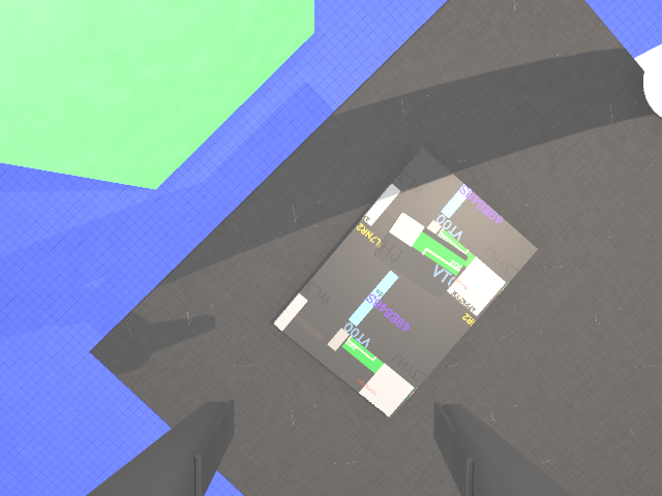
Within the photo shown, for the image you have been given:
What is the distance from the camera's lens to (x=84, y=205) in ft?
3.750

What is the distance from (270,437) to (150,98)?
66.3cm

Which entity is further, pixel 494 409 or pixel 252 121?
pixel 252 121

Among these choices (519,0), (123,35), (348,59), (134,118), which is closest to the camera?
(519,0)

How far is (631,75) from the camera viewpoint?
410 mm

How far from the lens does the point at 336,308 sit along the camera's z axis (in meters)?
0.408

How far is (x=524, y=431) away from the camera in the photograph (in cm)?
43.8

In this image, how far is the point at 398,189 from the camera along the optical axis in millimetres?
401

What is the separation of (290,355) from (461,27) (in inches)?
15.40

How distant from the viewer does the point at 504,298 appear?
42.4 centimetres

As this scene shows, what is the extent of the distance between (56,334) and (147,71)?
90.9 centimetres

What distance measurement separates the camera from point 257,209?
16.03 inches

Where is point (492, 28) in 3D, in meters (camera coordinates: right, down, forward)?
(0.168, -0.228, 0.401)

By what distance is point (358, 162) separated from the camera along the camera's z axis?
16.03 inches

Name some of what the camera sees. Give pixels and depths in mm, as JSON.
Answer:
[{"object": "card", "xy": [421, 255], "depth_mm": 406}, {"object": "book", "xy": [390, 309], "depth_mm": 411}]

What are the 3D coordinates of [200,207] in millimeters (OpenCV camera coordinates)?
(-392, -122, 1155)

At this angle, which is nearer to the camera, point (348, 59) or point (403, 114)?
point (403, 114)

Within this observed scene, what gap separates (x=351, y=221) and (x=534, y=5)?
0.293 m
